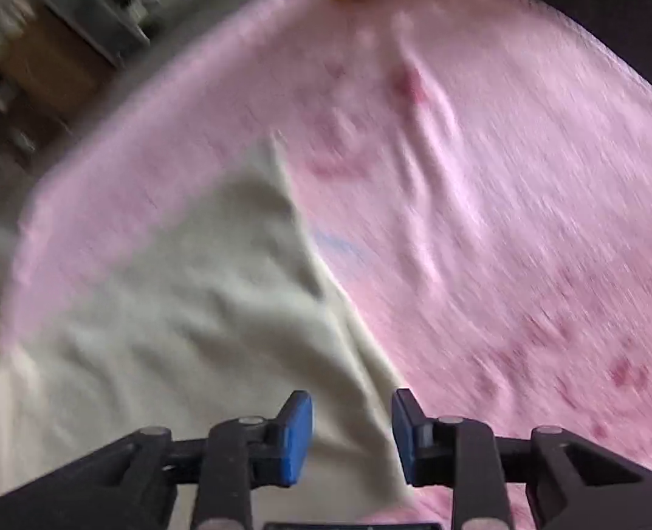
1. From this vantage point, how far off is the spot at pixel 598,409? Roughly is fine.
6 in
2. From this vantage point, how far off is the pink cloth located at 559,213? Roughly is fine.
8 in
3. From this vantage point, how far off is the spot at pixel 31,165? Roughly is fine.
87 in
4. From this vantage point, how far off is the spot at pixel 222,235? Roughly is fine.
12 in
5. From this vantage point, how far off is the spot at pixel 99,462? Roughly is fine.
3 in
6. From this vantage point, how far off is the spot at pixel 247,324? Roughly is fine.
10 in
